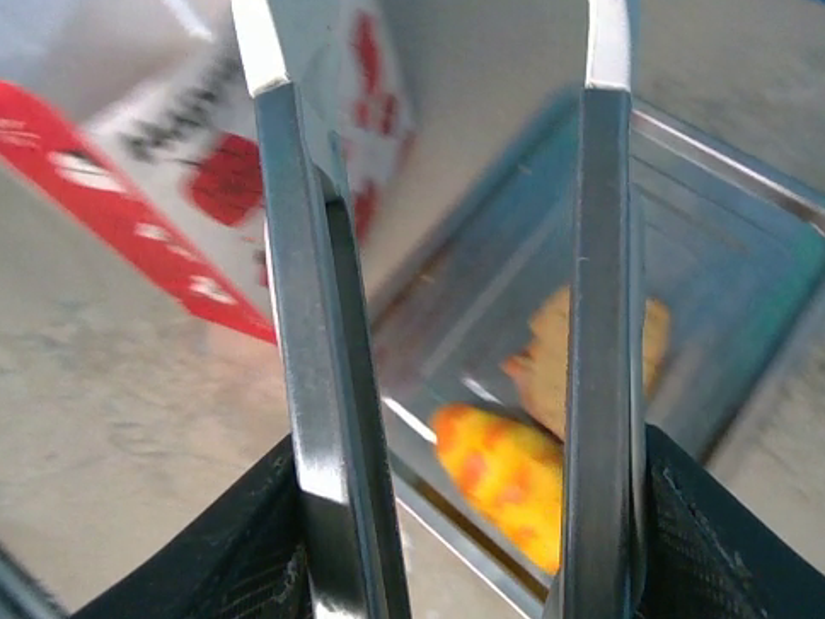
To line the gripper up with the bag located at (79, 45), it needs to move 23 cm to the left.
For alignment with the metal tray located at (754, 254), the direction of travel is right.
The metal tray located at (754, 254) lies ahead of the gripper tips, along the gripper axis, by 35 cm.
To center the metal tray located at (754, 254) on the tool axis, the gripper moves 20 cm to the right and 16 cm down.
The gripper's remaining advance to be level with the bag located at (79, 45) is 31 cm.
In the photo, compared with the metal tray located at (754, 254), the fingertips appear lower.
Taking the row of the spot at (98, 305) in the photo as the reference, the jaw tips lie below it.
